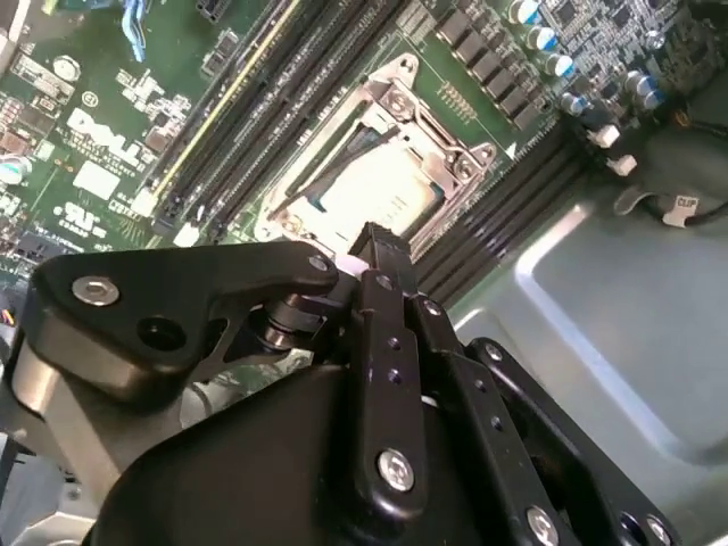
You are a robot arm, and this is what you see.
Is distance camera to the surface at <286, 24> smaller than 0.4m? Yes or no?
yes
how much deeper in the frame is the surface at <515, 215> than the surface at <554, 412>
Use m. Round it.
Around 0.12m deeper.
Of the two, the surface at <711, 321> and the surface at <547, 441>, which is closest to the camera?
The nearer one is the surface at <547, 441>.
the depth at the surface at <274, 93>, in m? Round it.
Depth: 0.17m.
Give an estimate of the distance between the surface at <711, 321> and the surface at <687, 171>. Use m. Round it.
About 0.07m.
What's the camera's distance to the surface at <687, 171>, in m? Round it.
The depth is 0.20m.
